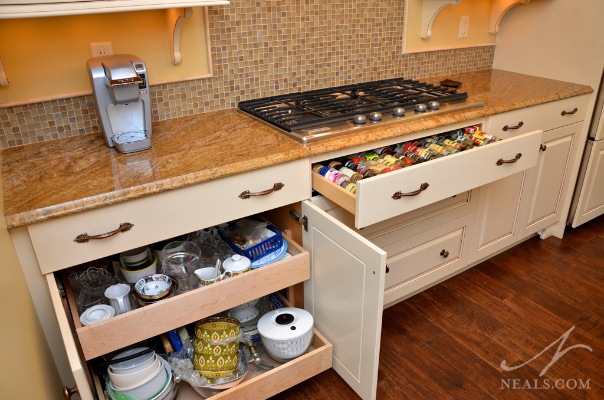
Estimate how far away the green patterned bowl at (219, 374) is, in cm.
136.4
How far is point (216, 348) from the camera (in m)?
1.39
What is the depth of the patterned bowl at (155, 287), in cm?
134.2
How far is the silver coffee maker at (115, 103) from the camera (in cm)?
138.9
